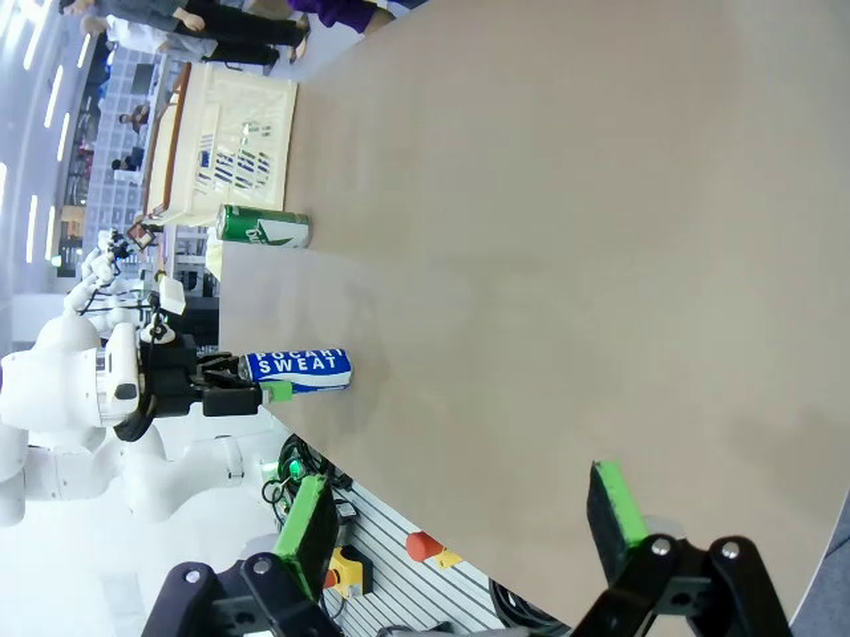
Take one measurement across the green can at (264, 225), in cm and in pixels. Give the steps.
Real span ≈ 4.4 cm
Edge pixels: (262, 243), (266, 210)
Apparent span = √((266 - 262)² + (243 - 210)²) = 33 px
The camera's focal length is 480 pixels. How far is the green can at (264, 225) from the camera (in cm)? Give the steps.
Depth = focal length · real span / apparent span = 480 · 4.4 / 33 = 64.0 cm
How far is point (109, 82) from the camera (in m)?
3.424
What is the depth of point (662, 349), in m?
0.259
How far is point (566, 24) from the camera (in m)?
0.302
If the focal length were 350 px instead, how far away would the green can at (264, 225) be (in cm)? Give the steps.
Depth = focal length · real span / apparent span = 350 · 4.4 / 33 = 46.7 cm
